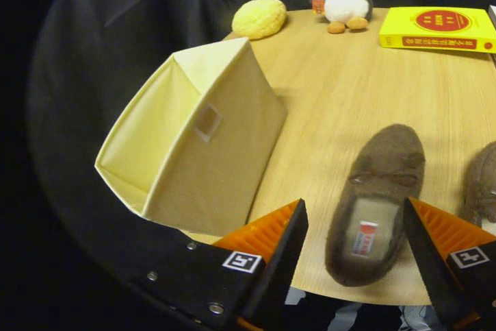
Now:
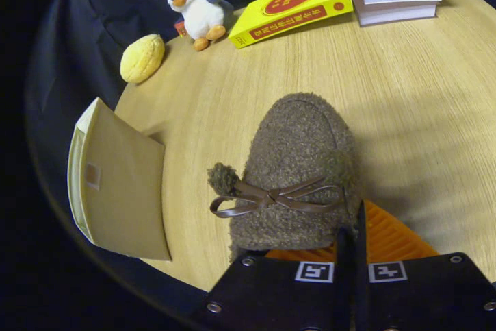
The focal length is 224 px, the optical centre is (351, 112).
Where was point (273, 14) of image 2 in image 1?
[427, 29]
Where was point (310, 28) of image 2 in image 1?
[454, 54]
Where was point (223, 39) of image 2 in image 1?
[362, 31]
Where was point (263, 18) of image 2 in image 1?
[416, 29]
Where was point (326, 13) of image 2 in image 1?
[476, 47]
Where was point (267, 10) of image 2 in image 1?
[419, 23]
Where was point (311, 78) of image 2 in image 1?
[460, 99]
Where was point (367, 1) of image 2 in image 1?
out of view
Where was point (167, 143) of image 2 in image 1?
[292, 111]
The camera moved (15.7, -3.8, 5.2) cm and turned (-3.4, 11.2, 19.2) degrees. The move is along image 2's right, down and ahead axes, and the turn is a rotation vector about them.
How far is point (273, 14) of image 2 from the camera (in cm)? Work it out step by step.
In image 1: (427, 29)
Lens distortion: too large to triangulate
Depth by eye ≈ 37.4 cm
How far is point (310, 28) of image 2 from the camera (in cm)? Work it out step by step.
In image 1: (454, 54)
Lens distortion: too large to triangulate
Depth by eye ≈ 40.6 cm
